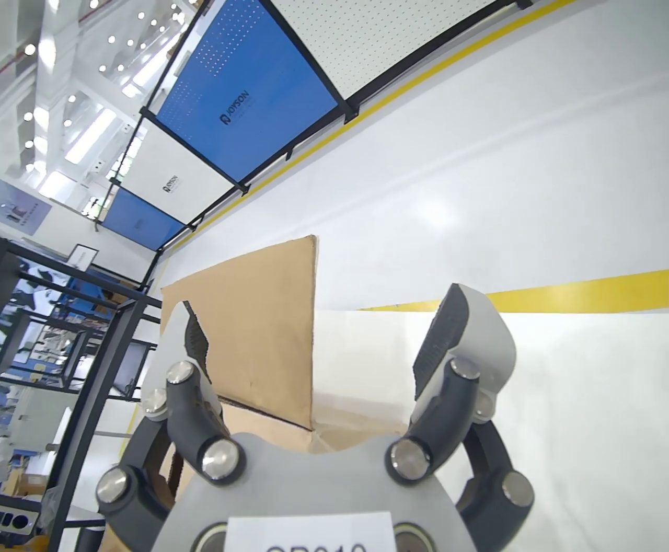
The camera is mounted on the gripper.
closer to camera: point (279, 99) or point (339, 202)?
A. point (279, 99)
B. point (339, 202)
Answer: B
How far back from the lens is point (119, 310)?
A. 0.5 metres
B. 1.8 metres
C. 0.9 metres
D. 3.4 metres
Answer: C
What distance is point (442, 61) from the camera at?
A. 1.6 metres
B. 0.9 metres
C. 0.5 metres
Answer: A
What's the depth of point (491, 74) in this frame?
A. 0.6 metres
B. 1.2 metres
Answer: B
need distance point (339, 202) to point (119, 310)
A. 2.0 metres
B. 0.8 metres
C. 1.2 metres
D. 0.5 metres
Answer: C
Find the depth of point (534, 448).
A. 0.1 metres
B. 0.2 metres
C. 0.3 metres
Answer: B
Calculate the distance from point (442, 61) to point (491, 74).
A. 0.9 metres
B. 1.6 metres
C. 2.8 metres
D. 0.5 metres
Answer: D
